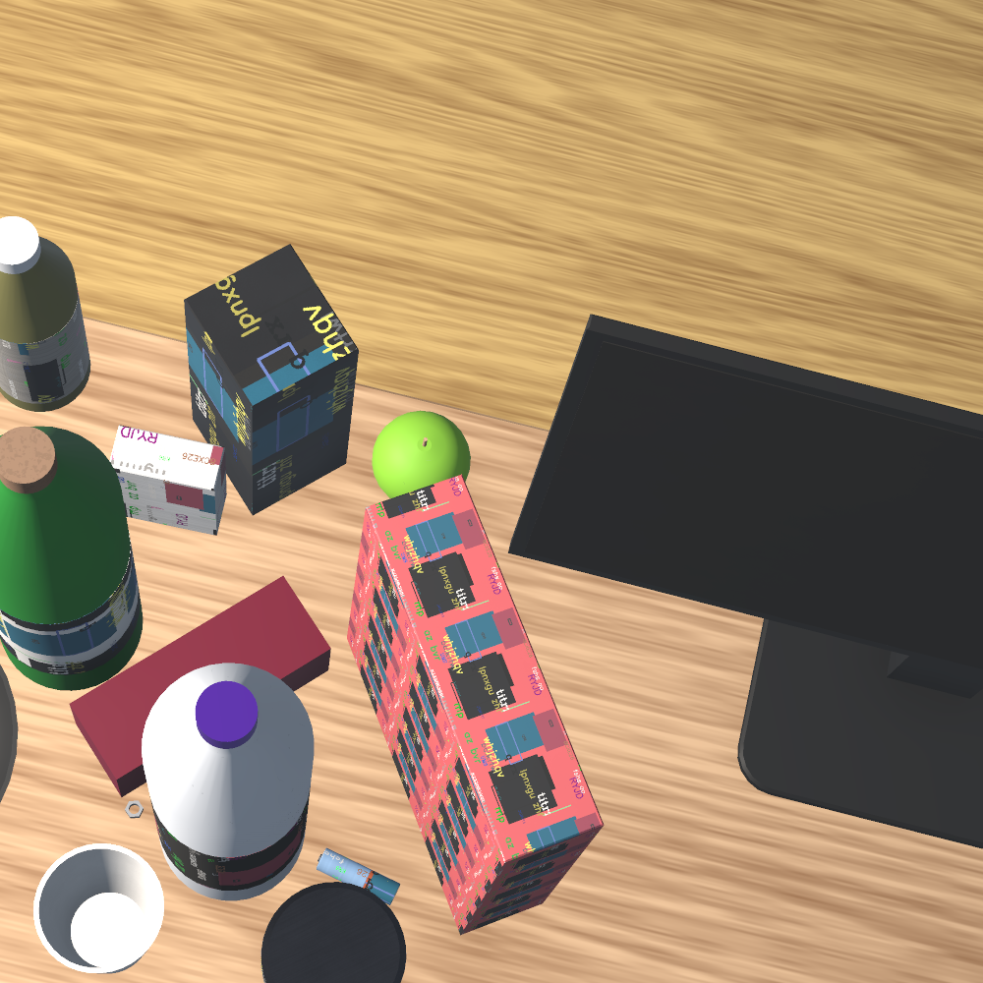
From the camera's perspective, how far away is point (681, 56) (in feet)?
8.81

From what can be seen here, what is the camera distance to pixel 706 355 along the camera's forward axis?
1050 mm

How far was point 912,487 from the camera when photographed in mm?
1133

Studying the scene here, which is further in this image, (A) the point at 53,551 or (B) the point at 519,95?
(B) the point at 519,95

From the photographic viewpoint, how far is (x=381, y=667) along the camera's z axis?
1.34 metres

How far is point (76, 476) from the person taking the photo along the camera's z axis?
1.18 meters

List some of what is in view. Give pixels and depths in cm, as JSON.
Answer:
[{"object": "block", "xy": [229, 637], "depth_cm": 138.5}, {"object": "battery", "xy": [357, 875], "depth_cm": 138.7}]

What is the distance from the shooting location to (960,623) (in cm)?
130.4

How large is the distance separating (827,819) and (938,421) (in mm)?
453

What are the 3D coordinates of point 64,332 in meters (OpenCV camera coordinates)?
(-0.255, -0.095, 1.380)

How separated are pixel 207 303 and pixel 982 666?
1.643ft

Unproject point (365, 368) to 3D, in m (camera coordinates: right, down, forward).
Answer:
(-0.138, -0.135, 2.524)

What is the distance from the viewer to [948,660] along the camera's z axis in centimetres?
137.0

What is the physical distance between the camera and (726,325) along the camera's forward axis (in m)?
2.58

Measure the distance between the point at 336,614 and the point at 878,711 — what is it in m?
0.35

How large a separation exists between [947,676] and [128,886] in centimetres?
51.5

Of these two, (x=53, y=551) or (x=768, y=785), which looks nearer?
(x=53, y=551)

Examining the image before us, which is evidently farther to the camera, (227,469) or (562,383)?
(562,383)
